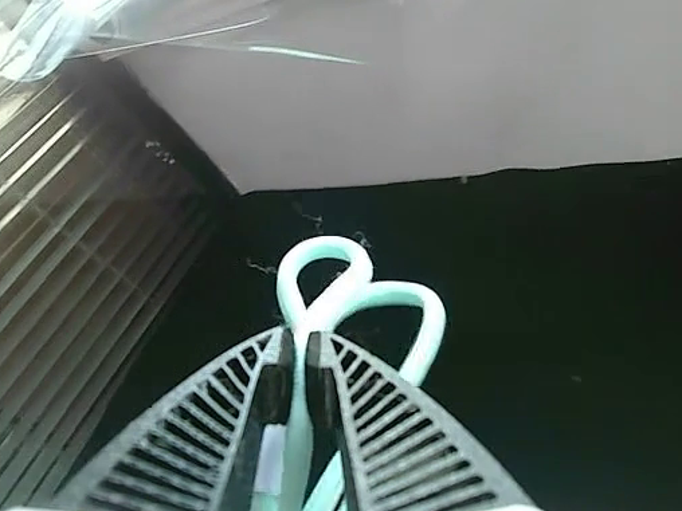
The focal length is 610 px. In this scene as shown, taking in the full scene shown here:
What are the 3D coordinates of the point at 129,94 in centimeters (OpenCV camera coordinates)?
(-23.4, -17.8, 66.5)

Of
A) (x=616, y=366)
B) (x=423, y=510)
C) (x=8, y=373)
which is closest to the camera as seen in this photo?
(x=423, y=510)

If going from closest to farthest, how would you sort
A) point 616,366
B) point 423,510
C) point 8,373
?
point 423,510 → point 616,366 → point 8,373

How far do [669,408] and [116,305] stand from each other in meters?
0.53

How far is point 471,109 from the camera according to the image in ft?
1.70

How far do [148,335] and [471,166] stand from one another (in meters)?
0.40

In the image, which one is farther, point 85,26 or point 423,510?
point 85,26

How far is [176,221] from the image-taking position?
0.73 meters

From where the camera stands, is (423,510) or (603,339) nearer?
(423,510)

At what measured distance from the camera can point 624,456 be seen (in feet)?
1.24

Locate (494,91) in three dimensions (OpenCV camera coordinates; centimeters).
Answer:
(12.4, -13.2, 49.7)

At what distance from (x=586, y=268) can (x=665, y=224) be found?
0.214ft

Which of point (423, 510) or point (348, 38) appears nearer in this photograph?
point (423, 510)

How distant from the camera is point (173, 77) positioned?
1.990 feet

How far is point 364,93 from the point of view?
21.38 inches

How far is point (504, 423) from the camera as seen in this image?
42.8cm

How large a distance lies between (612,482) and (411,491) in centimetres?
33.5

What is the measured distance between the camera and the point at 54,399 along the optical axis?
0.61 m

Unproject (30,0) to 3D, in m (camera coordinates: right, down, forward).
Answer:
(-0.286, -0.235, 0.550)

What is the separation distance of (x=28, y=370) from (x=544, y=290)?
1.612ft

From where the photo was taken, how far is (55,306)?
24.30 inches

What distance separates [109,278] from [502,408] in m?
0.44

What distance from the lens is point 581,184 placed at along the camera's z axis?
1.738 feet
